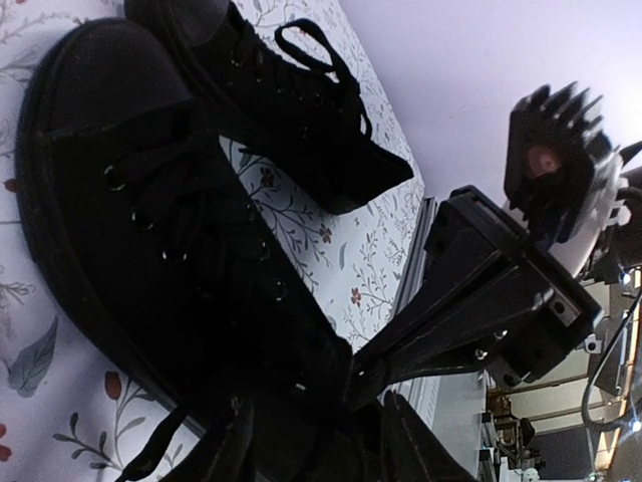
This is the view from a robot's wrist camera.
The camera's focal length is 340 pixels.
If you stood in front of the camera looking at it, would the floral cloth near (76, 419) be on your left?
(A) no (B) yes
A
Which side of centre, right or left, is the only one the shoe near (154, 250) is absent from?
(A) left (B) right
B
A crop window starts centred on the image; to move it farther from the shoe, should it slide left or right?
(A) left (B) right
B
